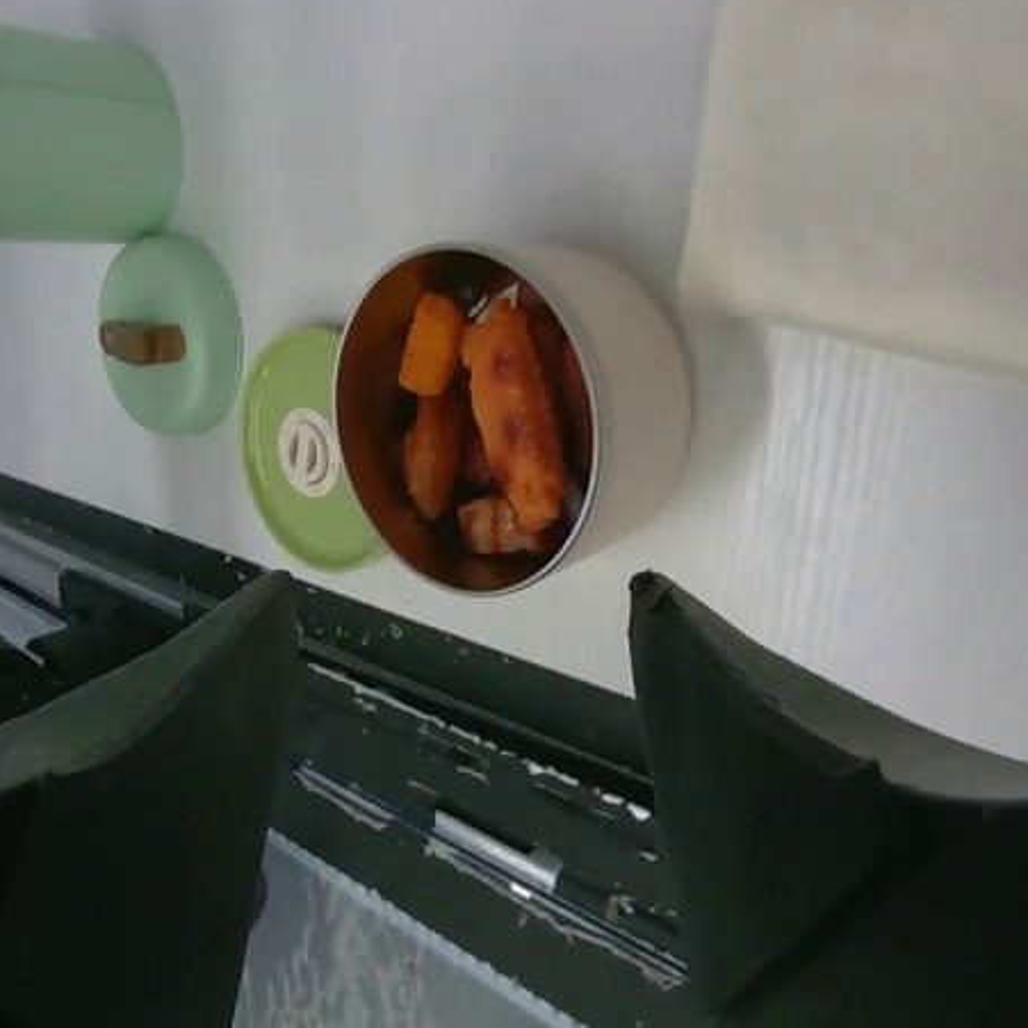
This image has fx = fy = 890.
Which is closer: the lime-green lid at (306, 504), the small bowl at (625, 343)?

The small bowl.

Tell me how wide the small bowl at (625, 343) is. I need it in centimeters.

About 12.6 centimeters.

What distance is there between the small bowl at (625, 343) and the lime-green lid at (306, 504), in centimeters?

About 21.1 centimeters.

